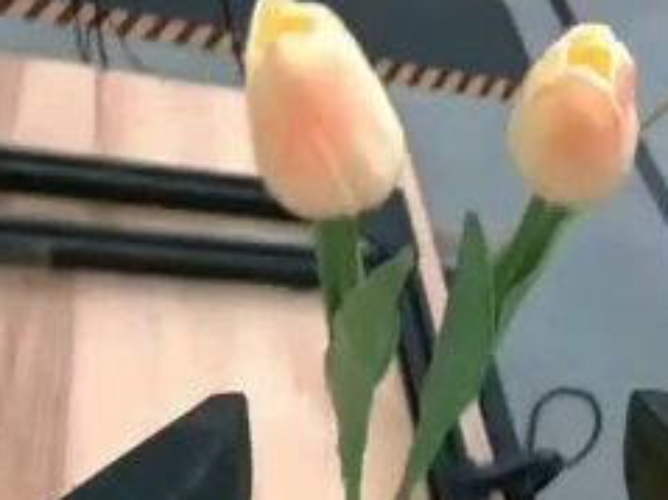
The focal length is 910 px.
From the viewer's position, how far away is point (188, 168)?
1.859 feet

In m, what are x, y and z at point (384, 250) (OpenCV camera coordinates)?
(0.032, 0.000, 0.568)

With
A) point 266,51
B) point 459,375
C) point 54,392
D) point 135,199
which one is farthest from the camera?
point 135,199

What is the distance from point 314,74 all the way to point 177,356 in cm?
34.4

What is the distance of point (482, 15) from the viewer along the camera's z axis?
256.9cm

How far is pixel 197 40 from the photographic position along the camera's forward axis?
2.087m

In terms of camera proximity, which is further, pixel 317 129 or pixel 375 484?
pixel 375 484

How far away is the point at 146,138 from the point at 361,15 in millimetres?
1874

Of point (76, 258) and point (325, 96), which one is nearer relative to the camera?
point (325, 96)

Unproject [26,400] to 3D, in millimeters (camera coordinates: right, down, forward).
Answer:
(-154, 76, 452)

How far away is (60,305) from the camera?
0.495 meters

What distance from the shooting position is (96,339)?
1.600 feet

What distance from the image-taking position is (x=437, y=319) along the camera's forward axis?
0.553 metres

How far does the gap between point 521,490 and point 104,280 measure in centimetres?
26.0

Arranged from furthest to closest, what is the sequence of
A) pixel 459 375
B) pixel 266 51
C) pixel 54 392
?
pixel 54 392 > pixel 459 375 > pixel 266 51

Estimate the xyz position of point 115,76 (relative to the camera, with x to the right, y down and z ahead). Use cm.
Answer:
(-14.9, -11.8, 62.4)

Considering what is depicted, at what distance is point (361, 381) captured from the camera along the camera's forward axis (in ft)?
0.809

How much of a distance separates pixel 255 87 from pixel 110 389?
0.325m

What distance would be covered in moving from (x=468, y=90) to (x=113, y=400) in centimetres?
195.0

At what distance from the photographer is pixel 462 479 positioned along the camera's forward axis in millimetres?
467

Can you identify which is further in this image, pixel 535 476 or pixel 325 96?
pixel 535 476

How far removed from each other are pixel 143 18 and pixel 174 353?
5.644 feet

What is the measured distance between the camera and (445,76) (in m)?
2.312
